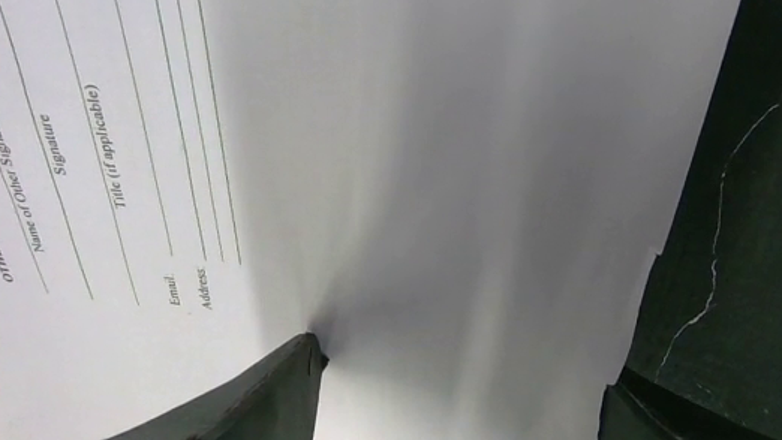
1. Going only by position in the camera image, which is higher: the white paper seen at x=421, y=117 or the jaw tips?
The white paper seen at x=421, y=117.
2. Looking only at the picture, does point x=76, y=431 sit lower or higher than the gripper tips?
Lower.
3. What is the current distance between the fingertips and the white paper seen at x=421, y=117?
56 millimetres.
